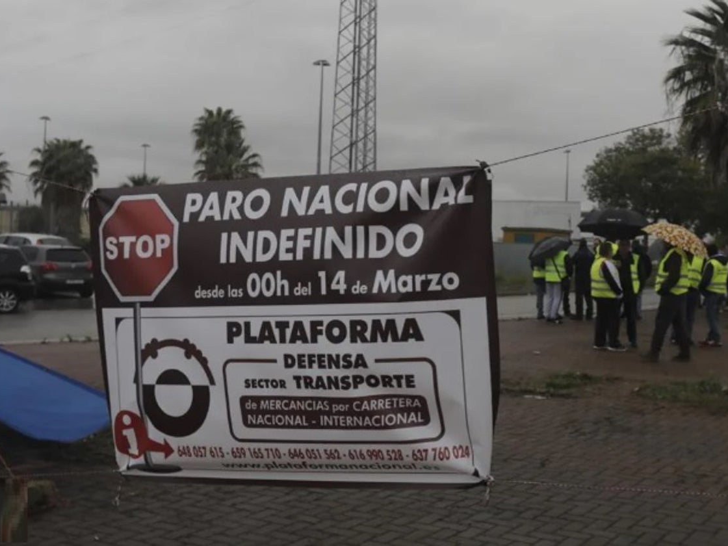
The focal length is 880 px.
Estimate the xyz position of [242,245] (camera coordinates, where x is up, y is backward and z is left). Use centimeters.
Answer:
(12, -381, 53)

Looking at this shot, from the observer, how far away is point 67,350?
1210 cm

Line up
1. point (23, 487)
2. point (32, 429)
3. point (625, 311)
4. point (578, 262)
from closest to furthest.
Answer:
point (23, 487) → point (32, 429) → point (625, 311) → point (578, 262)

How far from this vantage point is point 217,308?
3.83 meters

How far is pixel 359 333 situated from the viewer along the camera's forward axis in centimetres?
363

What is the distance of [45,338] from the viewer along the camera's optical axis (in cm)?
1395

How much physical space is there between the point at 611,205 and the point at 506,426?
1779 inches

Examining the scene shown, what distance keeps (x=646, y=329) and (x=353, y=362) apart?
13.6 meters

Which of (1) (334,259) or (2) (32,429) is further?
(2) (32,429)

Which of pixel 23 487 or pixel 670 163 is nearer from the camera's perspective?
pixel 23 487

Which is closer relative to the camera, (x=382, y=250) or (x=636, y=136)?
(x=382, y=250)

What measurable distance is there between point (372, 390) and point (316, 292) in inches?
18.5

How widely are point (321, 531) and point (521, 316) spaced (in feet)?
46.9

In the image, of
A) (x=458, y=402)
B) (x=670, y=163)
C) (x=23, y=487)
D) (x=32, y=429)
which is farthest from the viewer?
(x=670, y=163)

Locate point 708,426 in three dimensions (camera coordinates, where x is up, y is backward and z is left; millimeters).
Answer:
(-1340, -7723, -3012)

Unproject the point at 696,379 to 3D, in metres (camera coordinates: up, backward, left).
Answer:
(-1.22, -10.06, -3.79)

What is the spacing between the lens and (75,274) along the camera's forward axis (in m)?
22.2

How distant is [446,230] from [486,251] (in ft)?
0.60

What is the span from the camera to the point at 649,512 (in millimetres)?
5115

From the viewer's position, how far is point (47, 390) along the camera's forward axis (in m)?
5.81

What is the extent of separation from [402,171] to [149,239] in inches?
46.8

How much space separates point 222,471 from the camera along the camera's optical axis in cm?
393

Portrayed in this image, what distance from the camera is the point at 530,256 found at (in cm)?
1688
